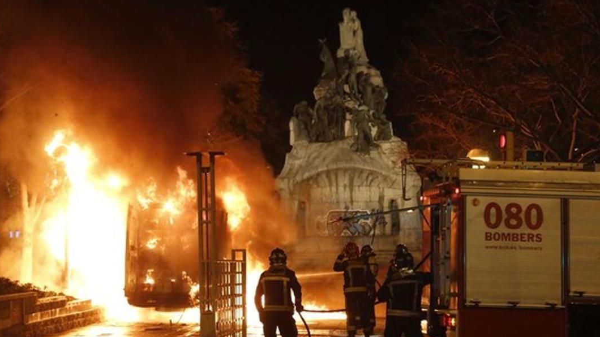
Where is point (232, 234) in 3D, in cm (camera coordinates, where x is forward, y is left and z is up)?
(2782, 207, -204)

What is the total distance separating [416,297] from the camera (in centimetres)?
1059

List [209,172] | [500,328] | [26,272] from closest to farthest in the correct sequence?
[500,328], [209,172], [26,272]

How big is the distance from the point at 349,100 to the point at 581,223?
84.5ft

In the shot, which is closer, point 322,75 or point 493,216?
point 493,216

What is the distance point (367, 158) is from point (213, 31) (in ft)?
35.1

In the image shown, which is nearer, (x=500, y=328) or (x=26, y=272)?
(x=500, y=328)

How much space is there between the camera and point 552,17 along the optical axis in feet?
68.4

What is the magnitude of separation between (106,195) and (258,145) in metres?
15.8

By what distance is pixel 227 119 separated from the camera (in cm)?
3201

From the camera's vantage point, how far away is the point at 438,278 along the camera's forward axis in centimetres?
1131

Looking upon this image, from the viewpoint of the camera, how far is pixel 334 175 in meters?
34.6

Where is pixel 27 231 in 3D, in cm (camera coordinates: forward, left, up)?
(2534, 767, -178)

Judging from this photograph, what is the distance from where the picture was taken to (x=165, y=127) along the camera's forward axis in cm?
2022

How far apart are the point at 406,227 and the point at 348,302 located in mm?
20571

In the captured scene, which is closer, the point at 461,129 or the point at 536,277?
the point at 536,277

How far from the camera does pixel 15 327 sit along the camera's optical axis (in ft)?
47.6

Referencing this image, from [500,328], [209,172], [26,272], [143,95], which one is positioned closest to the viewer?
[500,328]

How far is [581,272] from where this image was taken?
1055 centimetres

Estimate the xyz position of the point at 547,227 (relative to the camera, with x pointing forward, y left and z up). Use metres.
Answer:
(10.57, -2.90, -0.69)

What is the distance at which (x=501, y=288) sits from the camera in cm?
1049

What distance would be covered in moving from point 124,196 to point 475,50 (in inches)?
368

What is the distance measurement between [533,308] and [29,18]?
1251cm
